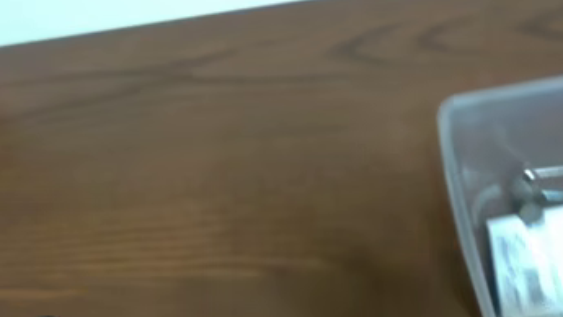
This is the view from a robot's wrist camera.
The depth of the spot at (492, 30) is 53 cm.
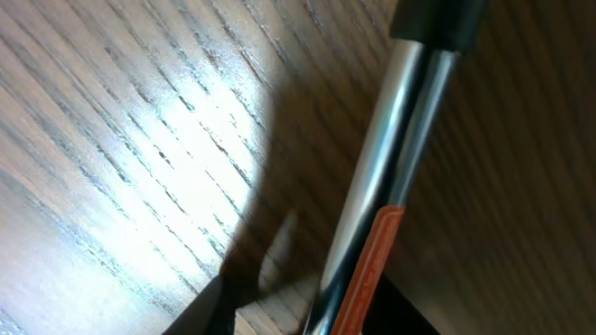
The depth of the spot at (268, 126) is 8 cm.
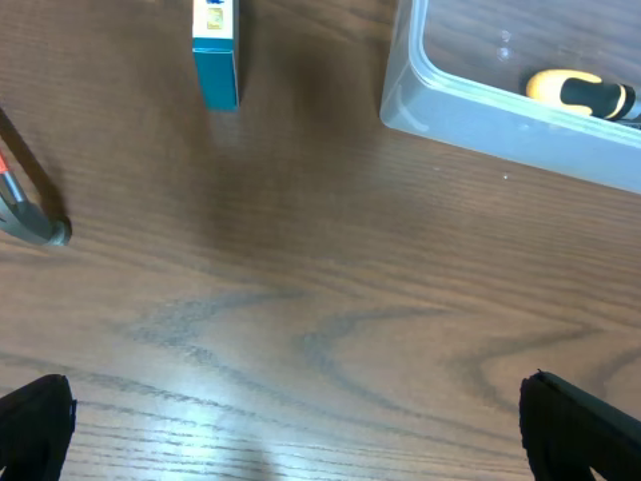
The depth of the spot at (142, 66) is 29 cm.
